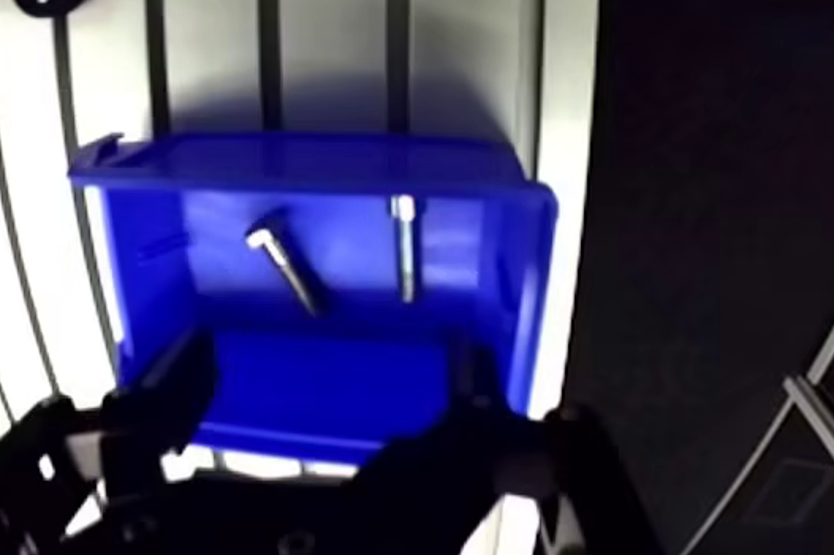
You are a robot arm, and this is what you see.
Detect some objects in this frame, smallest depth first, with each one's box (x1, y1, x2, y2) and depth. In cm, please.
1. silver metal bolt: [391, 194, 416, 304]; 22.7 cm
2. silver metal bolt: [245, 225, 320, 316]; 22.9 cm
3. blue plastic bin: [70, 133, 557, 463]; 24.5 cm

